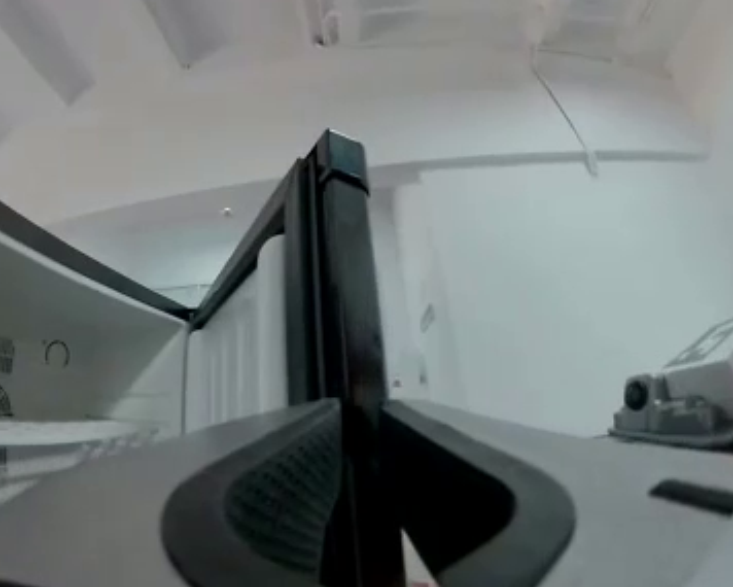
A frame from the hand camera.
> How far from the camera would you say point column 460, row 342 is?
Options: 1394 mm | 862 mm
1394 mm
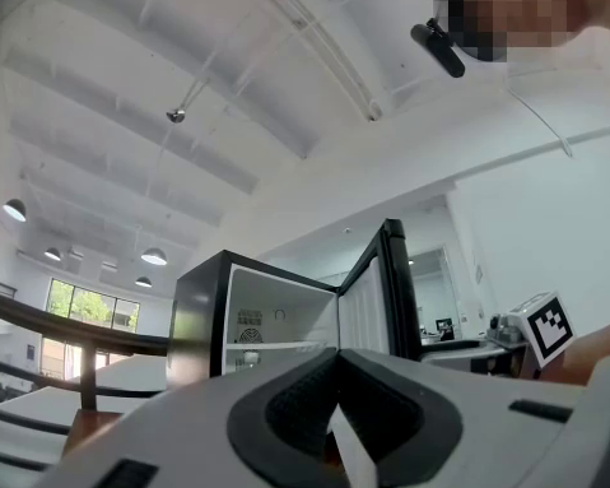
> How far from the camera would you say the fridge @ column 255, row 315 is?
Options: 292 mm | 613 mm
613 mm
